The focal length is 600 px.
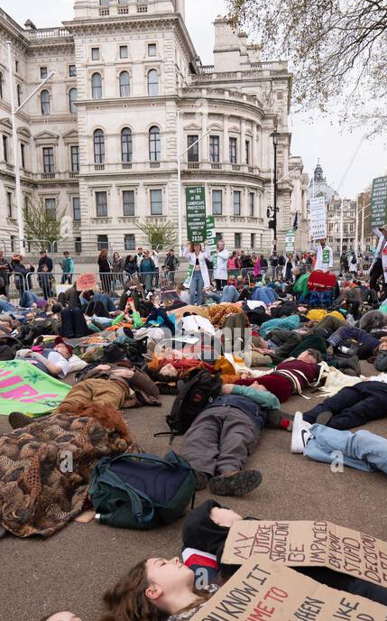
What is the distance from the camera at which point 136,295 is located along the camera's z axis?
17646 millimetres

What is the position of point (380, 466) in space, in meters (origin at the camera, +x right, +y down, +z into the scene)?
(1.56, 1.30, 4.88)

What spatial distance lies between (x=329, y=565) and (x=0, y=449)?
259cm

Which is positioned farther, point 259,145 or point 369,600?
point 259,145

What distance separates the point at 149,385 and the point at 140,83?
5424cm

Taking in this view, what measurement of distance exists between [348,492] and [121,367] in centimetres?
402

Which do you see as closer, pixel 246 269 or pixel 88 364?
pixel 88 364

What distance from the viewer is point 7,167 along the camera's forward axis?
56.0 meters

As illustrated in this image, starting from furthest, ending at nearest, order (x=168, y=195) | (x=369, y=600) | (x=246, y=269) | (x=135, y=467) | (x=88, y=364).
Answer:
(x=168, y=195), (x=246, y=269), (x=88, y=364), (x=135, y=467), (x=369, y=600)

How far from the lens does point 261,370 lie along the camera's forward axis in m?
9.14

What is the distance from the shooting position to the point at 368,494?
462 cm

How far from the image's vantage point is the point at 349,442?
17.2 feet

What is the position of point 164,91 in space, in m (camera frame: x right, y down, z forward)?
(-2.54, -19.26, 57.12)

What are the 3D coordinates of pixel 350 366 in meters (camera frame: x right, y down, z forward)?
(2.48, 0.90, 9.42)

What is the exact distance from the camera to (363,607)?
7.76 ft

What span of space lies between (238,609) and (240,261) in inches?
1132

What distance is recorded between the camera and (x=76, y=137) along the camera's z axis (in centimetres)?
6343

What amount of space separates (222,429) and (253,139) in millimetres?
61439

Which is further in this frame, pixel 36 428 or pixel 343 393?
pixel 343 393

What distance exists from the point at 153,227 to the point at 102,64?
16.1 metres

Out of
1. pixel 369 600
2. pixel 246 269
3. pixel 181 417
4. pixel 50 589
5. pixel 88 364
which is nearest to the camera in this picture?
pixel 369 600

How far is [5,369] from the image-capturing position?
874cm

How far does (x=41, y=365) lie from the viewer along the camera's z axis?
9.60 m
